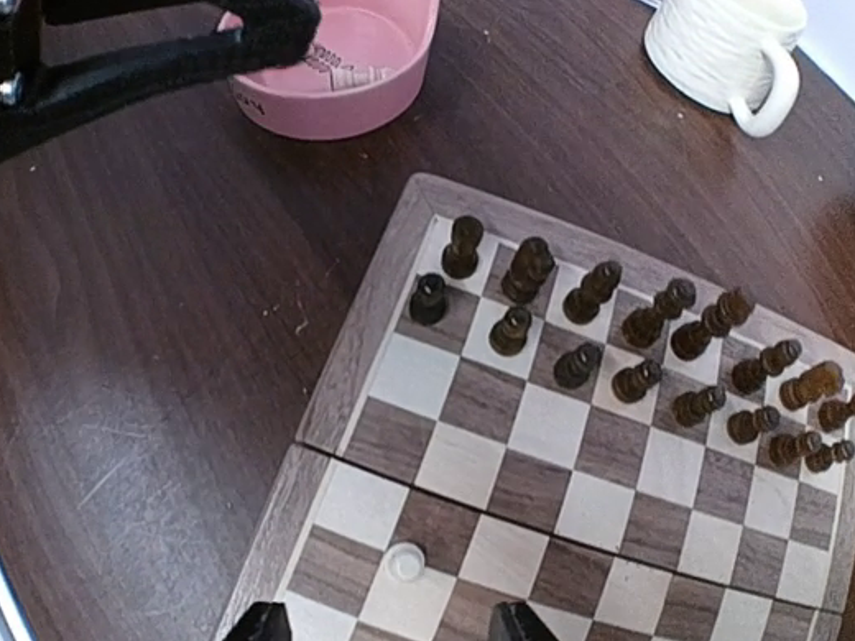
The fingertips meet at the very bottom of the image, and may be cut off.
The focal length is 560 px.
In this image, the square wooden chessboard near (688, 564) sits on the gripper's right.
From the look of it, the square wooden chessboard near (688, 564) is 8.0 in from the camera.
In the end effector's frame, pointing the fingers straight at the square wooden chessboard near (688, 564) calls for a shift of 5.2 in to the right and 3.4 in down.
